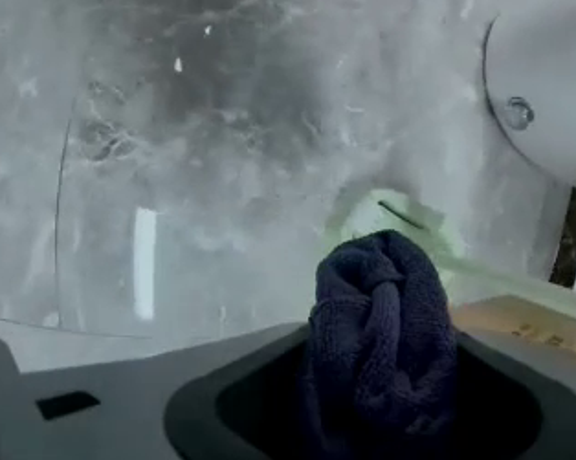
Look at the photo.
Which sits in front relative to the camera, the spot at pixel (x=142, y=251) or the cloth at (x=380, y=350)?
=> the cloth at (x=380, y=350)
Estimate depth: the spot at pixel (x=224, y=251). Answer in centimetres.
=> 32.8 centimetres
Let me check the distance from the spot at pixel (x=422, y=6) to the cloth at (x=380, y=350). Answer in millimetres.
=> 427 millimetres
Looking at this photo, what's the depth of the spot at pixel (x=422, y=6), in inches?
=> 10.9 inches
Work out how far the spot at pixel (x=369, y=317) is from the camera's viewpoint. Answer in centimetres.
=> 9.3 centimetres
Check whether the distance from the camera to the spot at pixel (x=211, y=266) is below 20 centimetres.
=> no
